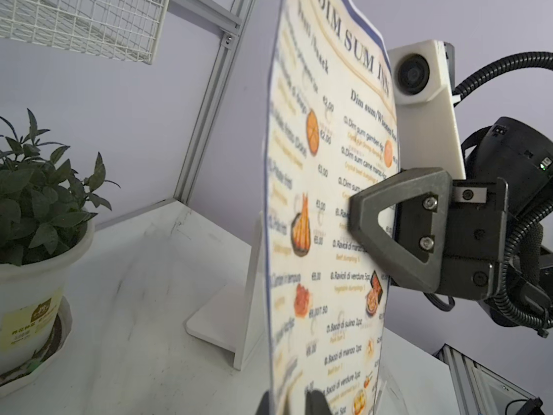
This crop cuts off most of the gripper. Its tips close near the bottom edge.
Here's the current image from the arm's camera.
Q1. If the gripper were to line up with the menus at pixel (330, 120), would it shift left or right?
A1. From what I can see, right.

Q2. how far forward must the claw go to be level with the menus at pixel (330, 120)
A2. The menus at pixel (330, 120) is 2.8 inches ahead.

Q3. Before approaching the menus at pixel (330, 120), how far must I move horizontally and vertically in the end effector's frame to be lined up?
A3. It's 0.5 inches to the right and 2.4 inches up in the gripper's frame.

